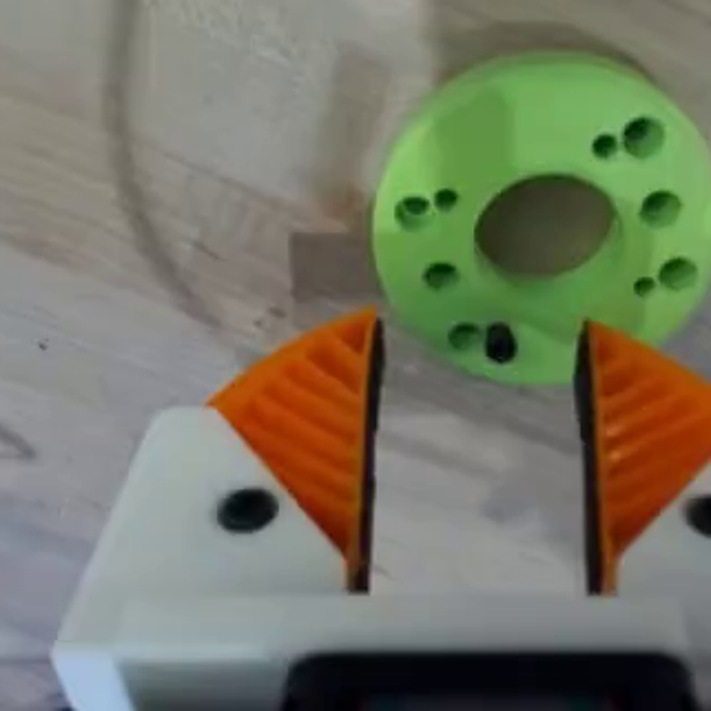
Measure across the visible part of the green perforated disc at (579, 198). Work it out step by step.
Real size ≈ 8.7 cm
Edges: (383, 283), (705, 145)
Size in the image = √((705 − 383)² + (283 − 145)²) = 350 px
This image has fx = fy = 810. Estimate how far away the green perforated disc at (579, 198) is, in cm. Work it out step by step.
Depth = focal length × real size / size in the image = 810 × 8.7 / 350 = 20.1 cm
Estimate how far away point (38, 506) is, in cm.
27.5
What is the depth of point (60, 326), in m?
0.24
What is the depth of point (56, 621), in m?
0.30
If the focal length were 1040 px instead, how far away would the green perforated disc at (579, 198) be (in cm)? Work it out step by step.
Depth = focal length × real size / size in the image = 1040 × 8.7 / 350 = 25.9 cm
